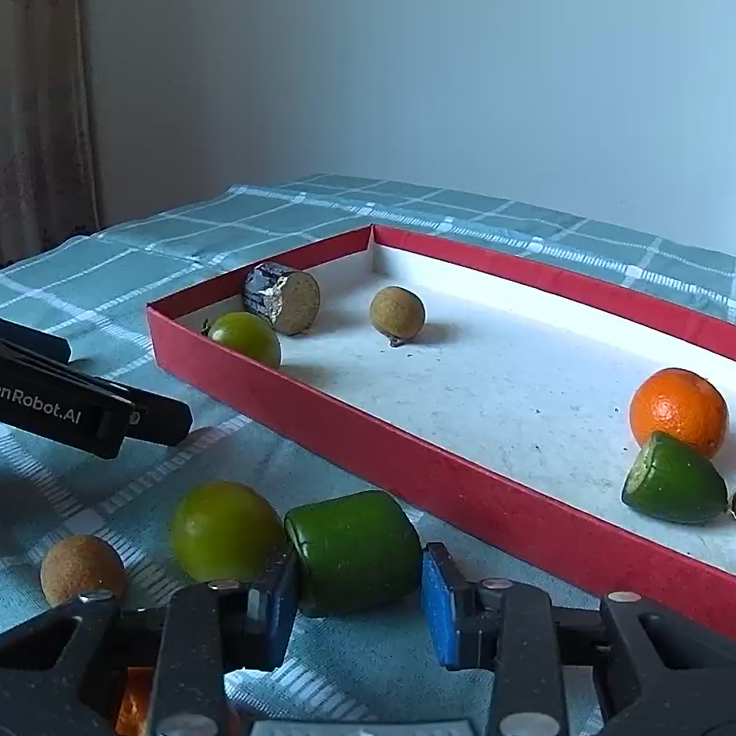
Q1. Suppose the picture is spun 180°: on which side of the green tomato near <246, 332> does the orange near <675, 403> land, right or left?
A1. left

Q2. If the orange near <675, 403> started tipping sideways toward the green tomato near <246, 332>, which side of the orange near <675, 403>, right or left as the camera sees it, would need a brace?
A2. left

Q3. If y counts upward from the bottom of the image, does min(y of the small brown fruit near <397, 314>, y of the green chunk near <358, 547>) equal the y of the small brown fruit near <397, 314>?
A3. no

